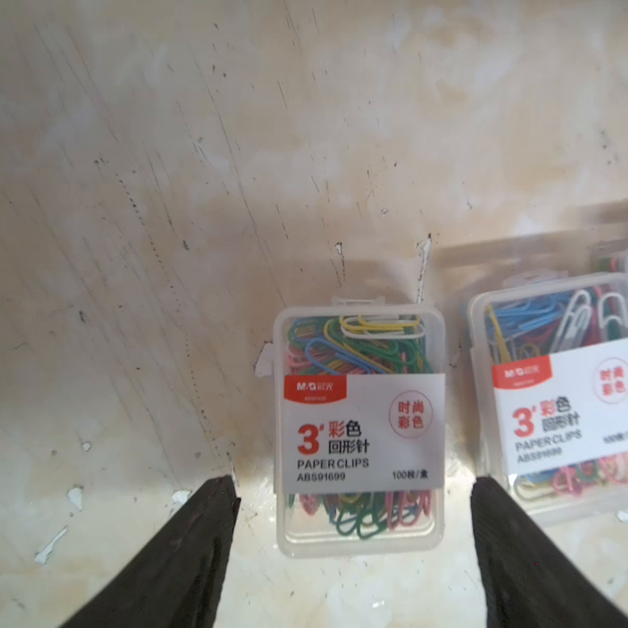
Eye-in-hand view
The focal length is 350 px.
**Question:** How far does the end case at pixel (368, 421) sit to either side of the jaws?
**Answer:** Close to 0.7cm to the right.

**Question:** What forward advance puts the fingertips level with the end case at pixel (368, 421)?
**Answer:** Still 1.2cm.

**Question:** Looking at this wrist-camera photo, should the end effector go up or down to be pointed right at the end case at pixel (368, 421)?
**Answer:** Up in the wrist-cam view.

